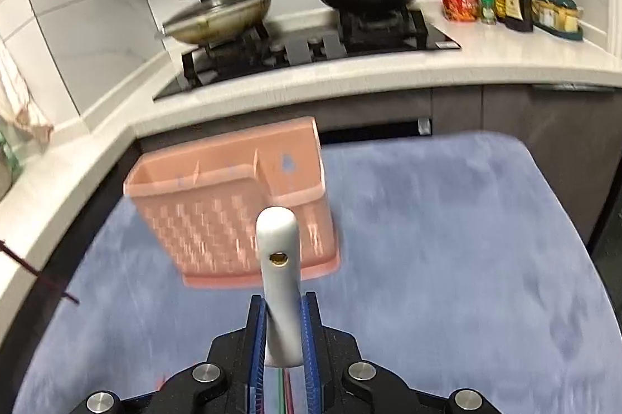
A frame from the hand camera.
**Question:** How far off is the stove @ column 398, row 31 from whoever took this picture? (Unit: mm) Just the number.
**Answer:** 749

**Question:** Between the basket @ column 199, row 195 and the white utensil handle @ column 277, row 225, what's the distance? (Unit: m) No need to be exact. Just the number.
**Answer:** 0.21

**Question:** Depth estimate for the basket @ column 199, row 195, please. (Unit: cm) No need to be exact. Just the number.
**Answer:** 29

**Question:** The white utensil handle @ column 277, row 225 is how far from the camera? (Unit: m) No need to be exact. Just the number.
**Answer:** 0.10

